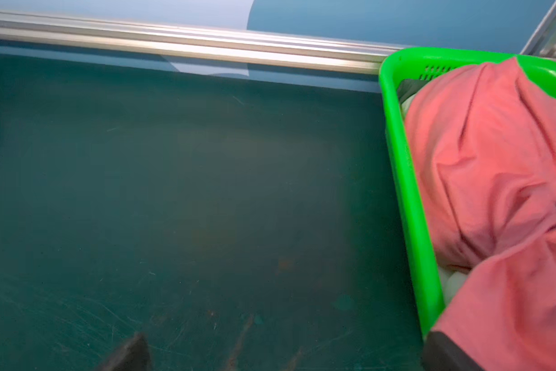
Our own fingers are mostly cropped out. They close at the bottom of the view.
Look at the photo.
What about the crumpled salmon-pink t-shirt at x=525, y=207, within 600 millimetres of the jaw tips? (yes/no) Yes
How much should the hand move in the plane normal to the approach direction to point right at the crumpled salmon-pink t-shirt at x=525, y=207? Right by 225 millimetres / down by 53 millimetres
